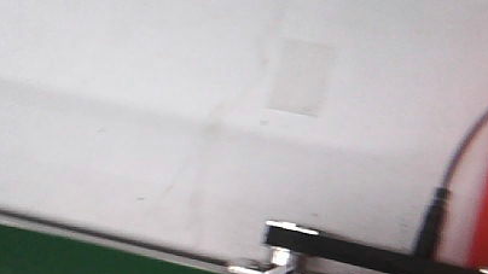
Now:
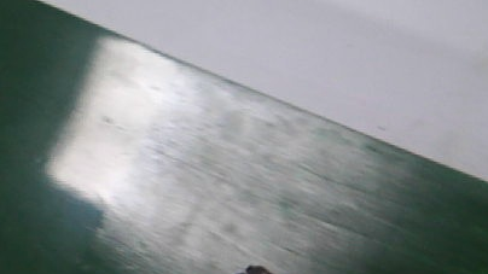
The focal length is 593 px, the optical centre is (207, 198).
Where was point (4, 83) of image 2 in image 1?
out of view
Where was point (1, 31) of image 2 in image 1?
out of view
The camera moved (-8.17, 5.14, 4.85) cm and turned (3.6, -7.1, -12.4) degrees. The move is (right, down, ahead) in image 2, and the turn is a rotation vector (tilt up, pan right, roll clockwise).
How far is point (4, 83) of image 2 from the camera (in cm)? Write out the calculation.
Match in image 1: out of view, so can't triangulate
Depth by eye ≈ 25.2 cm
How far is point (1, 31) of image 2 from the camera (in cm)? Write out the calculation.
Match in image 1: out of view, so can't triangulate
Depth by eye ≈ 25.6 cm
